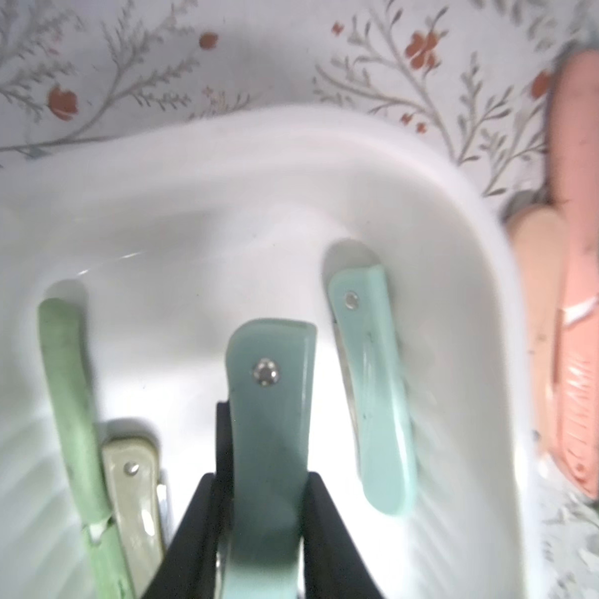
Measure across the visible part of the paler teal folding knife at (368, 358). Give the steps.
Physical span ≈ 10.2 cm
Edge pixels: (353, 267), (395, 515)
Span in the image = √((395 − 353)² + (515 − 267)²) = 252 px
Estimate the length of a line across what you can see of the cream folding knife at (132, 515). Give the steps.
Physical span ≈ 1.9 cm
Edge pixels: (115, 519), (160, 511)
Span in the image = √((160 − 115)² + (519 − 511)²) = 46 px
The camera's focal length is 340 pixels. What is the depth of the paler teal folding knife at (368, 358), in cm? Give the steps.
Distance from the camera = focal length × physical span / span in the image = 340 × 10.2 / 252 = 13.8 cm
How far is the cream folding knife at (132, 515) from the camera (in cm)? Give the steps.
Distance from the camera = focal length × physical span / span in the image = 340 × 1.9 / 46 = 14.0 cm
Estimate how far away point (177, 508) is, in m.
0.152
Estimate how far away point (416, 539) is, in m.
0.156
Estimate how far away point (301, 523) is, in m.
0.089
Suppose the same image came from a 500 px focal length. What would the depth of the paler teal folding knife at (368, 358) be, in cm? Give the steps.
Distance from the camera = focal length × physical span / span in the image = 500 × 10.2 / 252 = 20.2 cm
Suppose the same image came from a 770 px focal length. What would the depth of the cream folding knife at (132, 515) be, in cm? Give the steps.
Distance from the camera = focal length × physical span / span in the image = 770 × 1.9 / 46 = 31.8 cm
